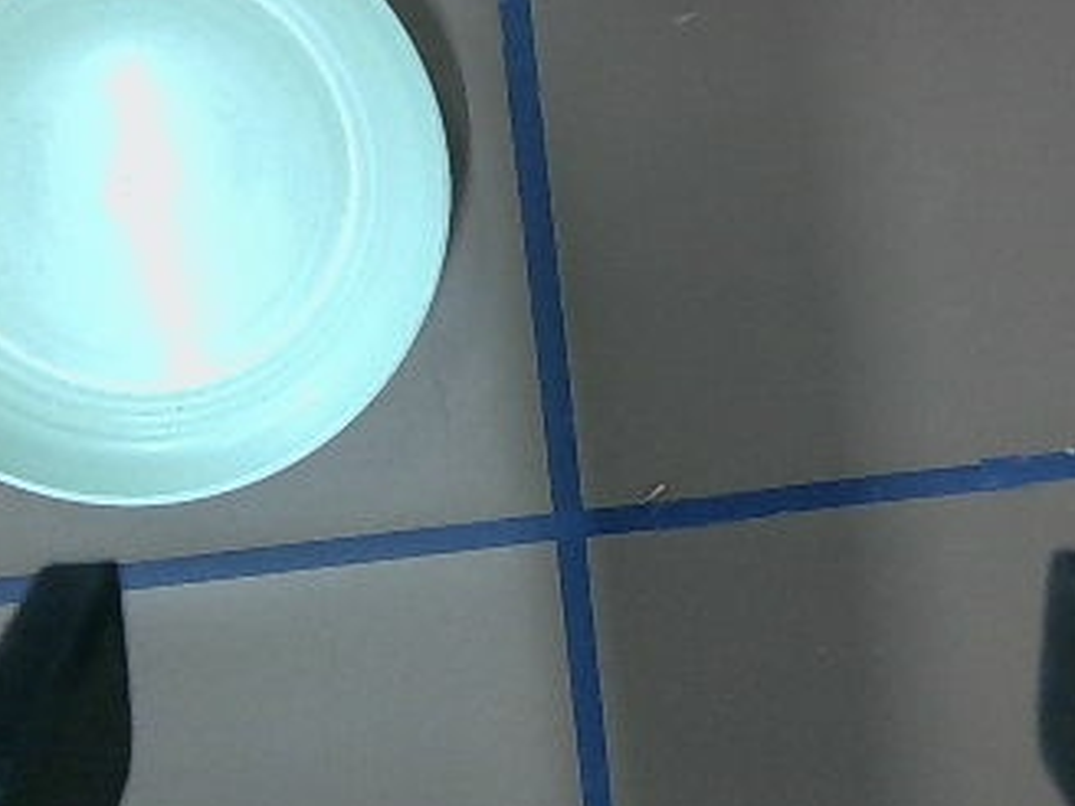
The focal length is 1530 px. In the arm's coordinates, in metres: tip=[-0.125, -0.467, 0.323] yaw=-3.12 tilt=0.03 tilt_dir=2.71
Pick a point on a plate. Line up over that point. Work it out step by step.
Plate: pixel (113, 181)
Going straight down, the gripper lands at: (501, 116)
Error right in the image ≈ -0.119 m
Error up in the image ≈ -0.017 m
Image right, in the arm's axes = (cos(yaw), sin(yaw)) = (cos(-3.12), sin(-3.12)) = (-1.000, -0.022)
Image up, in the arm's axes = (-sin(yaw), cos(yaw)) = (0.022, -1.000)
Move = error right · image right + error up · image up = -0.119 · (-1.000, -0.022) + (-0.017) · (0.022, -1.000) = (0.119, 0.020) m
Goal = tip + move = (-0.125, -0.467) + (0.119, 0.020) = (-0.006, -0.447) m
Distance to move = √(0.119² + 0.020²) = 0.121 m
Lined up before moving (within 0.02 m)? 0.121 ≥ 0.02, so no
